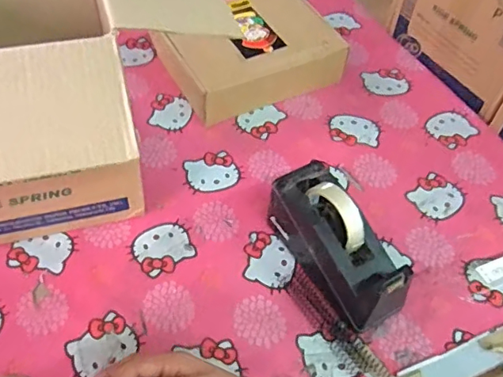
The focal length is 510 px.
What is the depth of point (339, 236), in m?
0.60
